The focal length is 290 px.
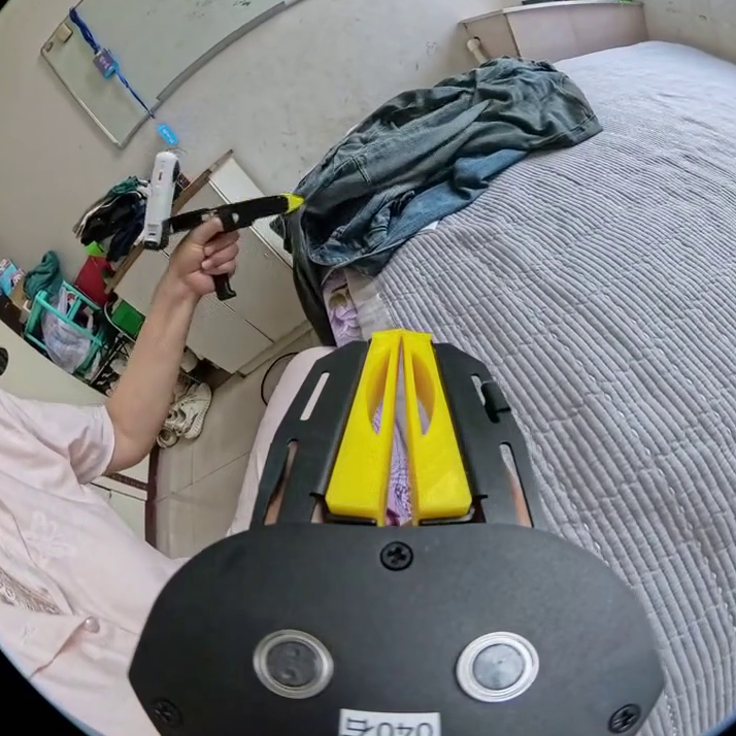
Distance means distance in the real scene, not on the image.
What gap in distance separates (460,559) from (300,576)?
3.0cm

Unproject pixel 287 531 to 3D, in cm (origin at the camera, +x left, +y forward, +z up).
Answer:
(1.7, 5.4, -3.4)

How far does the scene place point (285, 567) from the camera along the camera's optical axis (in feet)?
0.159

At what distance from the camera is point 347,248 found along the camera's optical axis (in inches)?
14.50

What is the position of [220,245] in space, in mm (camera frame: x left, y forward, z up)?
(177, 297, 136)

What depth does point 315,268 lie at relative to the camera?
396 millimetres

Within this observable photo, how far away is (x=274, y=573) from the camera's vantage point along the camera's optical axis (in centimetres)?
4.7

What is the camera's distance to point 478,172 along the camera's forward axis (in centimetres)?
30.8

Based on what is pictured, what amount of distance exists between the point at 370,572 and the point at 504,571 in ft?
0.082

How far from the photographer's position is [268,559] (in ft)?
0.163

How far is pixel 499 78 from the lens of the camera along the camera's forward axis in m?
0.307

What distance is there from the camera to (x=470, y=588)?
4.3 centimetres

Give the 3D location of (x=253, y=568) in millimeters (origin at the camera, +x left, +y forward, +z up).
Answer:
(23, 48, -40)

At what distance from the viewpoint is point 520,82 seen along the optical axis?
0.303m
